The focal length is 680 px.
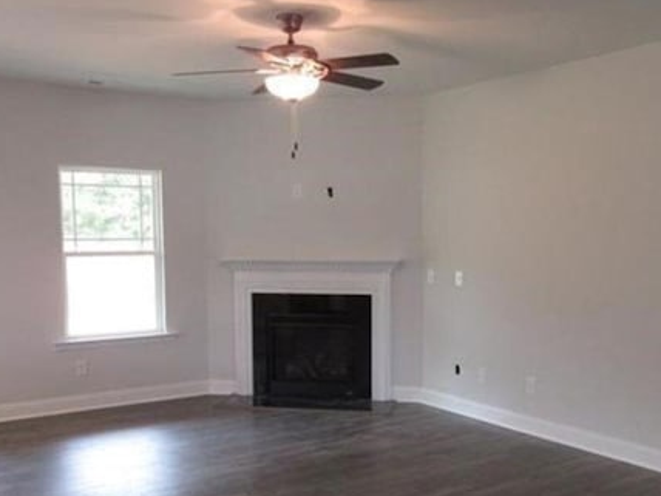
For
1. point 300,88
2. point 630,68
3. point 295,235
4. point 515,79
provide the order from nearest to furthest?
point 300,88, point 630,68, point 515,79, point 295,235

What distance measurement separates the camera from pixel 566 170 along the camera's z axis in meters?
4.77

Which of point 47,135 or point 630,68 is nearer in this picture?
point 630,68

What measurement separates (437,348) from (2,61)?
399 cm

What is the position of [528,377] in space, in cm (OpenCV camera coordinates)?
(149, 98, 504)

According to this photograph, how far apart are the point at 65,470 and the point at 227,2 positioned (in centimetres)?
298

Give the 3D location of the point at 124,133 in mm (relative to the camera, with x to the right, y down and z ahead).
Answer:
(-1758, -972, 5931)

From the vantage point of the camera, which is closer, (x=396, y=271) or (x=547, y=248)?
(x=547, y=248)

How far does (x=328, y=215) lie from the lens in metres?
6.11

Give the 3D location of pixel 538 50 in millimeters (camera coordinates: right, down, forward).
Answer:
(1339, -1270, 4405)

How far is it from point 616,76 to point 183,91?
342cm

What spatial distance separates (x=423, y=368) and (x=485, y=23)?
125 inches

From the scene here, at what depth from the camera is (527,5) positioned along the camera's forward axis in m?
3.50

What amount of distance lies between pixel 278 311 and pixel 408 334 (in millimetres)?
1185

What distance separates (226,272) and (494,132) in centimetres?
268

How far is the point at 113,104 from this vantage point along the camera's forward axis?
5886 millimetres

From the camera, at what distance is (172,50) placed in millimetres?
4469

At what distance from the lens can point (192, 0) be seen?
3471 millimetres

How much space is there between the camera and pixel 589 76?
15.2 feet

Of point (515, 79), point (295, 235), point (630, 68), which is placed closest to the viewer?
point (630, 68)

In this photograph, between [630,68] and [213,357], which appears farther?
[213,357]

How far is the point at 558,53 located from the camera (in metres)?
4.47

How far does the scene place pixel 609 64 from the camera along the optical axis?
4.49 meters
